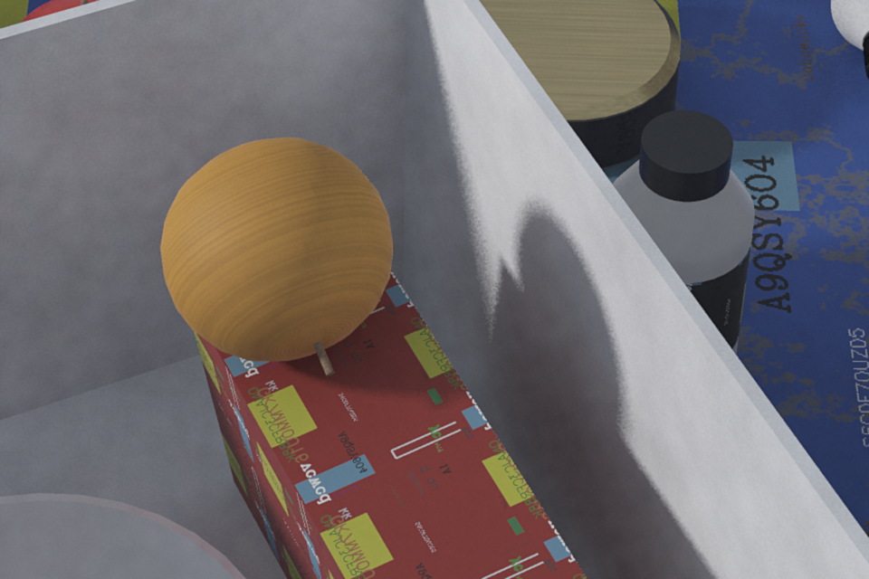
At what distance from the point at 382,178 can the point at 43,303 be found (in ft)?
0.404

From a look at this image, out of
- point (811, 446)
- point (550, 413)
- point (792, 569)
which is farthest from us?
point (811, 446)

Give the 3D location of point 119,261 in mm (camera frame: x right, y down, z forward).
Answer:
(-104, -9, 970)

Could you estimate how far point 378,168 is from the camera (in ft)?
3.263

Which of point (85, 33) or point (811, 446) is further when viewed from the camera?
point (811, 446)

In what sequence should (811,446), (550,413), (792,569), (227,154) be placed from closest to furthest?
(792,569) → (227,154) → (550,413) → (811,446)

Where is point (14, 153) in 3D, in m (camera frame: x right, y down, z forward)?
(-0.131, -0.043, 0.916)

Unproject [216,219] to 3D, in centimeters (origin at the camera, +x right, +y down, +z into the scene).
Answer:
(-6.2, -2.0, 83.6)

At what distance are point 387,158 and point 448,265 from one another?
42 mm

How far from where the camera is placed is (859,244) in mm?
1066

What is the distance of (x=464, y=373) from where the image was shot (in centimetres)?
100.8

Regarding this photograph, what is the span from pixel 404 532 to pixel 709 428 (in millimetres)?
92

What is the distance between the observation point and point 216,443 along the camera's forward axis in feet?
3.254

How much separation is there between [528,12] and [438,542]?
0.320 metres

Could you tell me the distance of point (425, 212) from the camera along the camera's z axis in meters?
0.993

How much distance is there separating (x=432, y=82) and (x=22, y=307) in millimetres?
154

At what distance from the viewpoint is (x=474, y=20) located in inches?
35.14

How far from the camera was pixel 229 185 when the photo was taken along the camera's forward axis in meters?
0.839

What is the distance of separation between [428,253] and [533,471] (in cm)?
8.7

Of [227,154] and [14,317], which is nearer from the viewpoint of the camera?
[227,154]

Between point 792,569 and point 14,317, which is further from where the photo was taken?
point 14,317

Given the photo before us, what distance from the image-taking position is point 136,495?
976mm

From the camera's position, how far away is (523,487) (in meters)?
0.842
